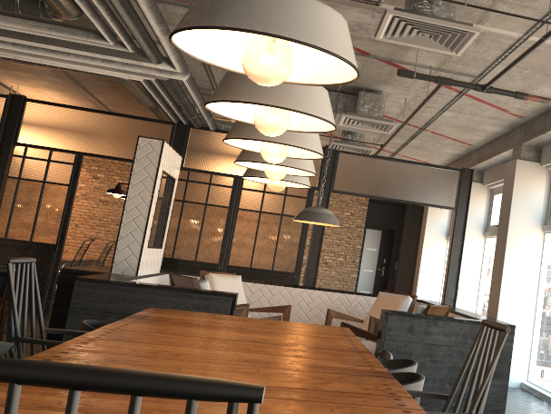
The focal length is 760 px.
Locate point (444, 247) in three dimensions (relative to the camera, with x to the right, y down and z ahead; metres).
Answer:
(3.16, 0.80, 14.26)

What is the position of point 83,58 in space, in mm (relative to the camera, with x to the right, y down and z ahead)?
(-1692, -1380, 7692)

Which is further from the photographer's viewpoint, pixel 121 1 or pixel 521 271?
pixel 521 271

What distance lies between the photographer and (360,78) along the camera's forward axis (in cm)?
796

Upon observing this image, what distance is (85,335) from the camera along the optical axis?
3.25 metres

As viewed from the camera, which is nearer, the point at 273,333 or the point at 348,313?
the point at 273,333

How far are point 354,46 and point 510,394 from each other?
161 inches

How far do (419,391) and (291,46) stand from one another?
5.97 ft

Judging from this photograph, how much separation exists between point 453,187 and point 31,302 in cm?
767

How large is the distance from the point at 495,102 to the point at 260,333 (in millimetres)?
4874

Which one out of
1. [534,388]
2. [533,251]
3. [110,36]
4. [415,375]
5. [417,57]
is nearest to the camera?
[415,375]

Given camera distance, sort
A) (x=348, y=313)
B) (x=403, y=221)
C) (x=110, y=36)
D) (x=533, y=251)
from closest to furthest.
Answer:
(x=110, y=36) → (x=533, y=251) → (x=348, y=313) → (x=403, y=221)

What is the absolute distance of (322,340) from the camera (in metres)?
3.90

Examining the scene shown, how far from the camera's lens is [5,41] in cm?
770

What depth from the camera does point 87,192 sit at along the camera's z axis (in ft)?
51.0

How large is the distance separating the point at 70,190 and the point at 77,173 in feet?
0.80

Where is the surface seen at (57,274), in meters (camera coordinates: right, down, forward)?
(-2.83, 0.90, 11.76)

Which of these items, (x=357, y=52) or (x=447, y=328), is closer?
(x=447, y=328)

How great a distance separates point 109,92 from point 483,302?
6112 millimetres

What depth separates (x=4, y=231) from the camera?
38.7ft

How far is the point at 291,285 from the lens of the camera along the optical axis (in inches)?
390

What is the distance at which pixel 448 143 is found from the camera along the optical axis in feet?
35.8

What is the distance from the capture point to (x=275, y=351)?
3.28 m
